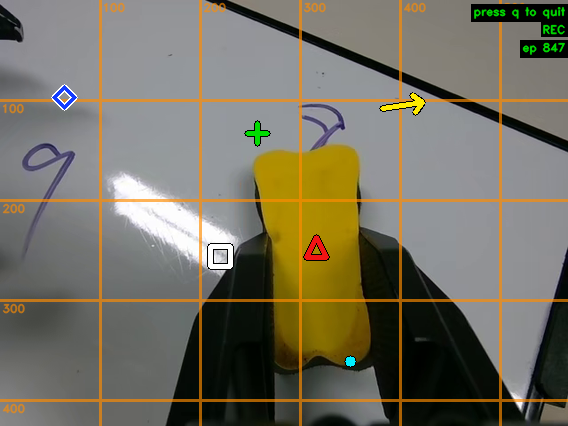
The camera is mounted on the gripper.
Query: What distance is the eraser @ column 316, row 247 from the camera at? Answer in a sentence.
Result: The distance from the camera to the eraser @ column 316, row 247 is 9.9 centimetres.
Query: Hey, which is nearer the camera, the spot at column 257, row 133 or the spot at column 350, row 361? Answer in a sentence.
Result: Of the two, the spot at column 257, row 133 and the spot at column 350, row 361, the one nearest the camera is the spot at column 350, row 361.
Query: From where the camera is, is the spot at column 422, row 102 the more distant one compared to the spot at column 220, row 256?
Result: yes
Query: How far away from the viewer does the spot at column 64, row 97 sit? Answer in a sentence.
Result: The camera is separated from the spot at column 64, row 97 by 15.1 centimetres.
